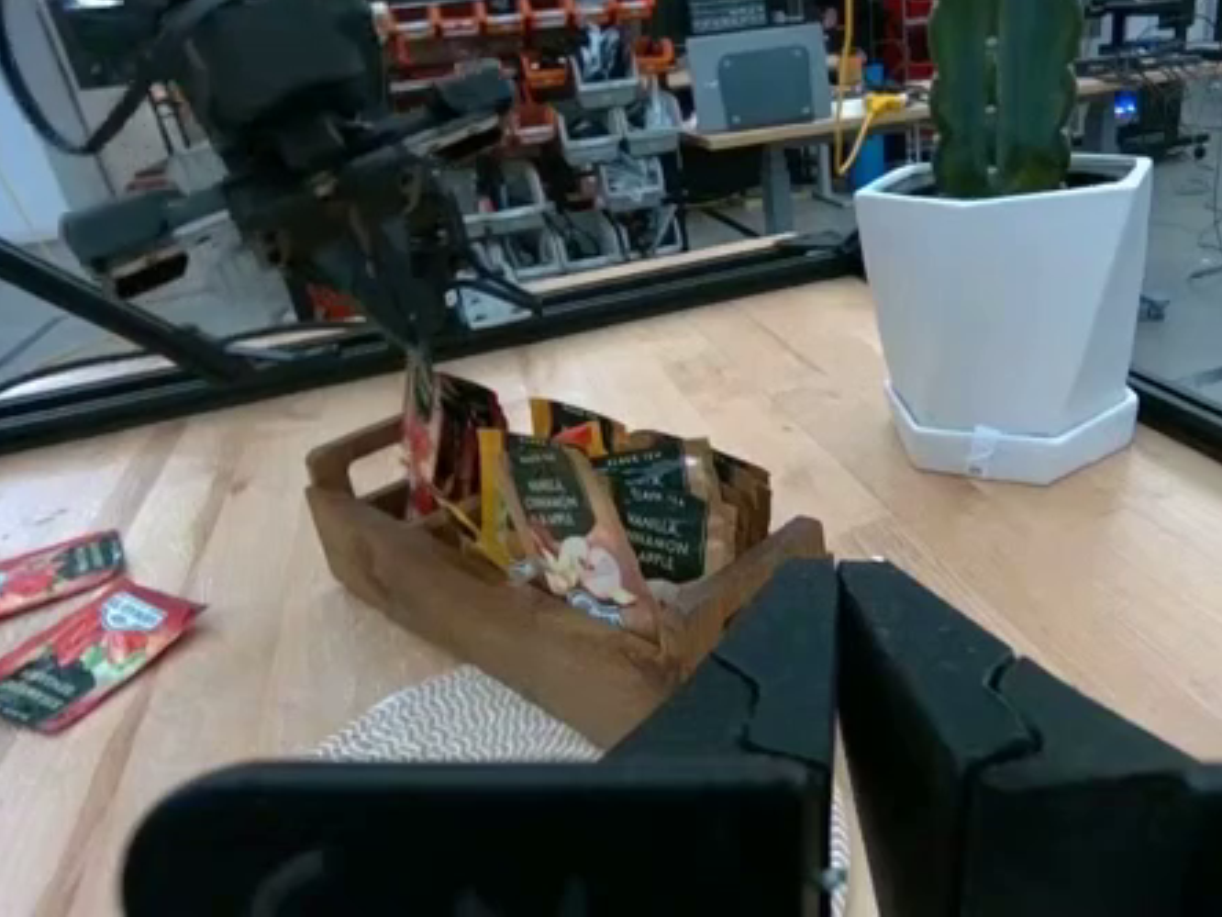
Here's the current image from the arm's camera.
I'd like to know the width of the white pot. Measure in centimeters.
Approx. 12.2cm
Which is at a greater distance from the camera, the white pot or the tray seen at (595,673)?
The white pot
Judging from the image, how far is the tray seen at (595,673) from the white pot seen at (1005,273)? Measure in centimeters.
Approx. 24.7cm
